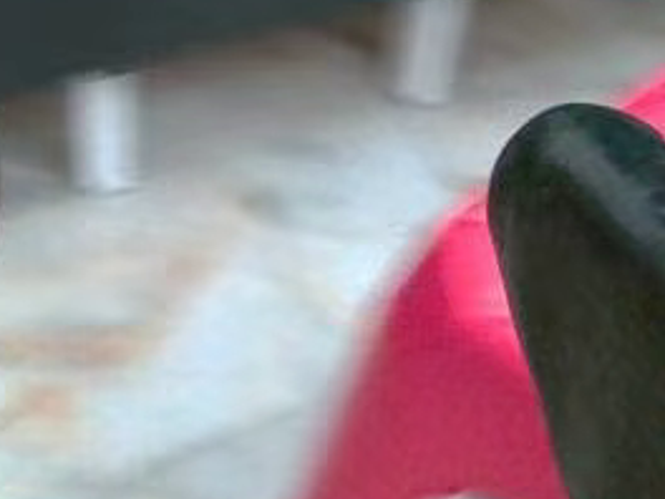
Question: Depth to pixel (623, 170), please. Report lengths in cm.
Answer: Looks like 8.7 centimetres.

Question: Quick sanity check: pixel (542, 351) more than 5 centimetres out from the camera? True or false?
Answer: true

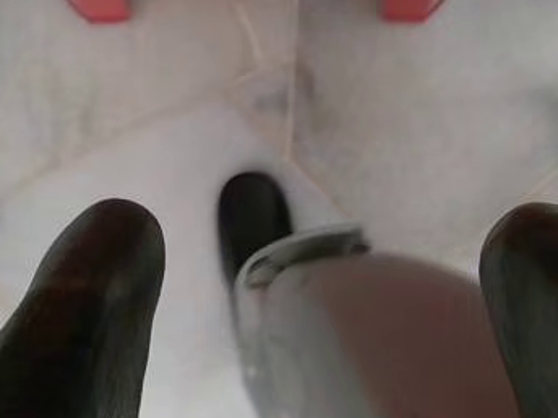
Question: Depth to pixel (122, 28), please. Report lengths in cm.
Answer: Looks like 60.2 centimetres.

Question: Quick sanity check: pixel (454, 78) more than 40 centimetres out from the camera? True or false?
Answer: true

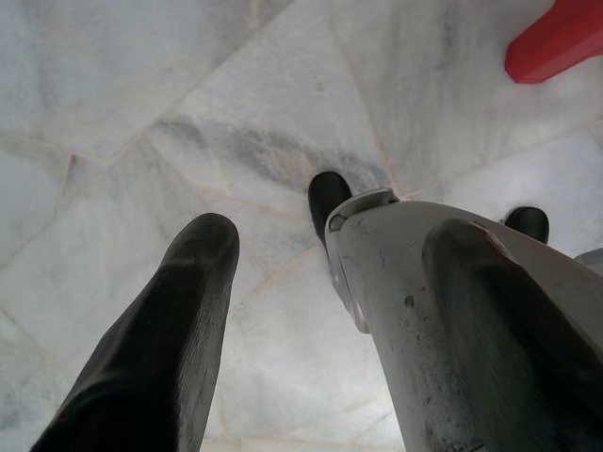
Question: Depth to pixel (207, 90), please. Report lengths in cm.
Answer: Looks like 60.7 centimetres.

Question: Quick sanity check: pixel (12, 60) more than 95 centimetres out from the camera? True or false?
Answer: false

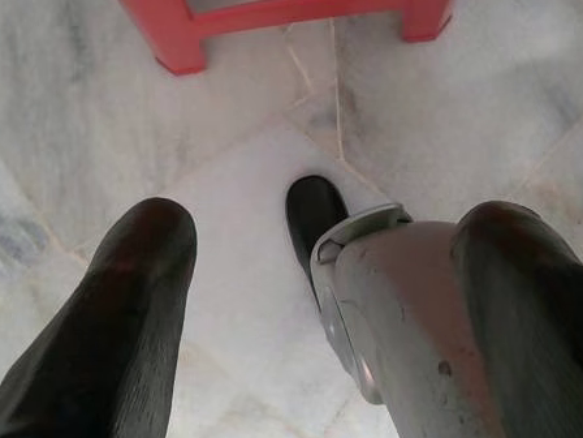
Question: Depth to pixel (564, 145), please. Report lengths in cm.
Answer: Looks like 61.3 centimetres.

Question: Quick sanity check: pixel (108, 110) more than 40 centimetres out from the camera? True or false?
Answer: true

